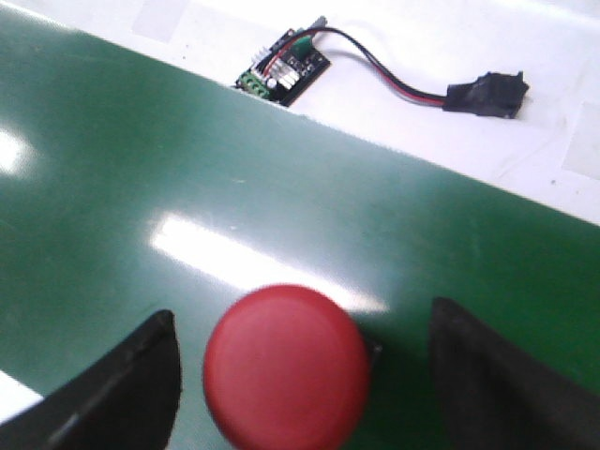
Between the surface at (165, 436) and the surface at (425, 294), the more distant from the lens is the surface at (425, 294).
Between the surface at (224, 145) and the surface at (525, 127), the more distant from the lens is the surface at (525, 127).
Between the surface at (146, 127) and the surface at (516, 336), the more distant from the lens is the surface at (146, 127).
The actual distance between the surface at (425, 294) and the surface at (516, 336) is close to 3.3 centimetres.
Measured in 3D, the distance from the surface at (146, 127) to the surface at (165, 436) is 13.9 centimetres.
